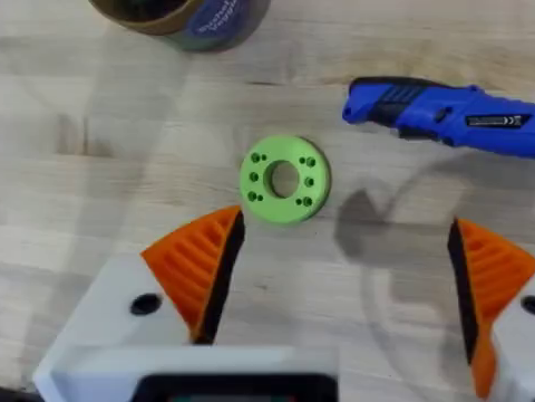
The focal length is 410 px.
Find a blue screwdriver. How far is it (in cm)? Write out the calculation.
Position in the image: (456, 116)
Opposite edges: (475, 148), (484, 91)
Size in pixels = √((484 - 475)² + (148 - 91)²) = 58 px
Actual size ≈ 4.8 cm
Depth = focal length × actual size / size in pixels = 410 × 4.8 / 58 = 33.9 cm
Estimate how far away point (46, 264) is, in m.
0.488
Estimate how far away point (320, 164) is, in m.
0.392
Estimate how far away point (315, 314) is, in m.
0.414
